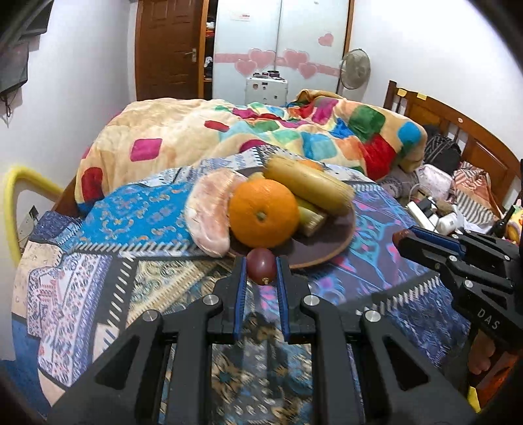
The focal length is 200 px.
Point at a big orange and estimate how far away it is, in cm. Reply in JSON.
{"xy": [264, 214], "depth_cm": 17.1}
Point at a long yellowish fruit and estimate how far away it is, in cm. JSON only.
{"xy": [307, 183], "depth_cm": 20.1}
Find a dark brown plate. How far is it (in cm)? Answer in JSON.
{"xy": [304, 251], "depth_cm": 19.9}
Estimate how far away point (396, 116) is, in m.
0.538
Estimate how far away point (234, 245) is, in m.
0.192
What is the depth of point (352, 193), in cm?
18.6
